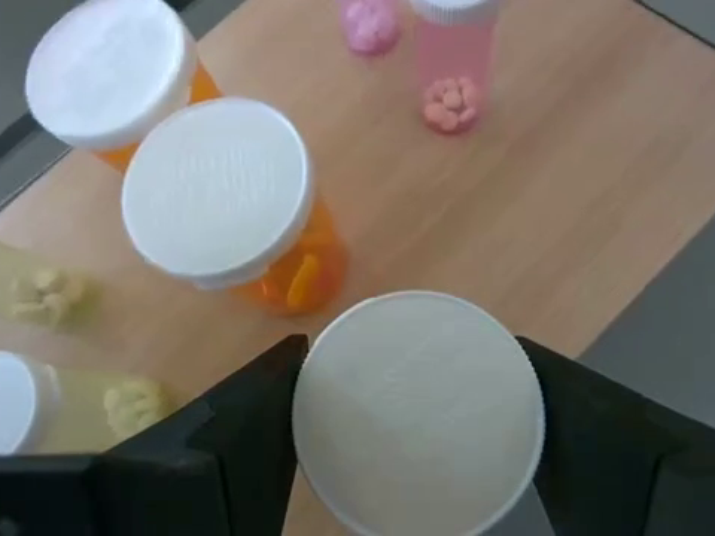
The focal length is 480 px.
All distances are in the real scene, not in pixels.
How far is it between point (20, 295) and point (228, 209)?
0.106 metres

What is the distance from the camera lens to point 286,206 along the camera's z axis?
107 mm

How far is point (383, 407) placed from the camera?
3.75 inches

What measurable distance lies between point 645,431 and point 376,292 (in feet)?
0.364

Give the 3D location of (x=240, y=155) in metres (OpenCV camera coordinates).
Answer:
(-0.027, -0.026, 0.113)

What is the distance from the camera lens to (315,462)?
0.308 ft

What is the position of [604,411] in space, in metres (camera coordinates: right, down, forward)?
(0.036, 0.021, 0.069)

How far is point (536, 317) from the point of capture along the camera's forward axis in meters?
0.156

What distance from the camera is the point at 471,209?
0.562ft

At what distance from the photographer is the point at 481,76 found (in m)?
0.162

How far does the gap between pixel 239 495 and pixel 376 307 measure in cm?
4.7

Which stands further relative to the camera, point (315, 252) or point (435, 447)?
point (315, 252)

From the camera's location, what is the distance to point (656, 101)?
173mm

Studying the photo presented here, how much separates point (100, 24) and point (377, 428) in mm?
126

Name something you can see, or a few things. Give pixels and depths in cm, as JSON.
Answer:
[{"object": "white cap", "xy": [414, 410], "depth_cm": 9.4}]

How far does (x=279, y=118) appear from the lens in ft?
0.371

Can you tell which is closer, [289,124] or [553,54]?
[289,124]

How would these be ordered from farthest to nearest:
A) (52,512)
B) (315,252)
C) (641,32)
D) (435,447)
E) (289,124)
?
1. (641,32)
2. (315,252)
3. (289,124)
4. (435,447)
5. (52,512)
